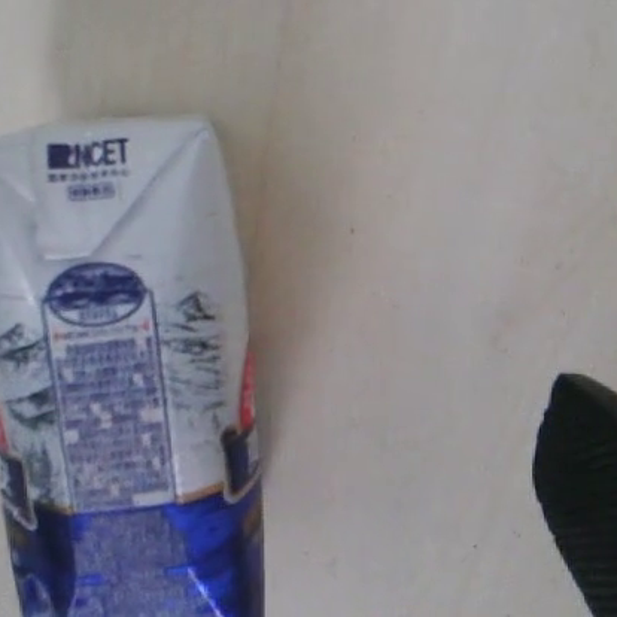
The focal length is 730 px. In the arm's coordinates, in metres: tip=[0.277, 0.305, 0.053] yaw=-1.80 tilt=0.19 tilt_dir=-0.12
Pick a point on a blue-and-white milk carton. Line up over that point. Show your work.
Blue-and-white milk carton: pixel (111, 410)
Spot straight below the gripper: (248, 394)
Error right in the image ≈ -0.024 m
Error up in the image ≈ 0.000 m
Image right, in the arm's axes = (cos(yaw), sin(yaw)) = (cos(-1.80), sin(-1.80)) = (-0.227, -0.974)
Image up, in the arm's axes = (-sin(yaw), cos(yaw)) = (0.974, -0.227)
Move = error right · image right + error up · image up = -0.024 · (-0.227, -0.974) + 0.000 · (0.974, -0.227) = (0.005, 0.023) m
New position = tip + move = (0.277, 0.305) + (0.005, 0.023) = (0.282, 0.328) m
Length of the move = √(0.005² + 0.023²) = 0.024 m
Lined up before the move (within 0.02 m)? 0.024 ≥ 0.02, so no
